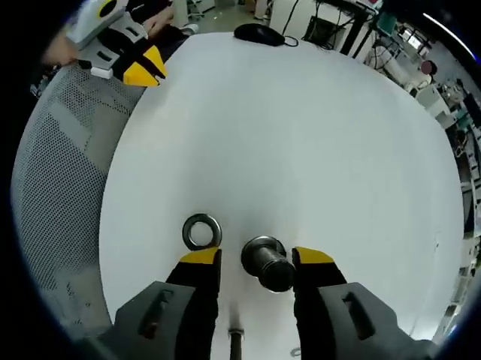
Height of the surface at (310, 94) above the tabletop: 0 cm
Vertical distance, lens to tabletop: 14 cm
